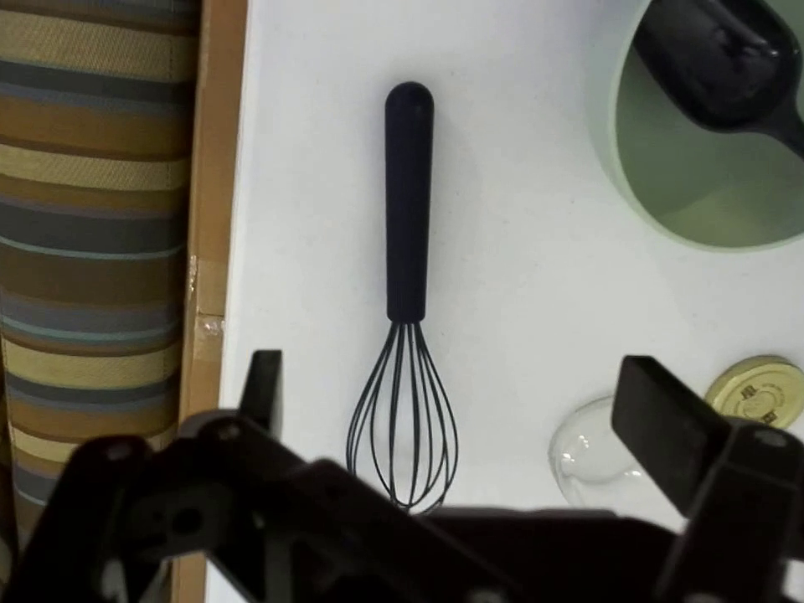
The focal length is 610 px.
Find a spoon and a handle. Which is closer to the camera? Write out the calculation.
Spoon: pixel (718, 47), depth ≈ 26.8 cm
Handle: pixel (409, 105), depth ≈ 29.6 cm
Compare the depths: 26.8 < 29.6
Answer: spoon
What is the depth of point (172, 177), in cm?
38.1
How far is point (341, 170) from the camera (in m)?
0.322
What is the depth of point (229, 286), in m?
0.353
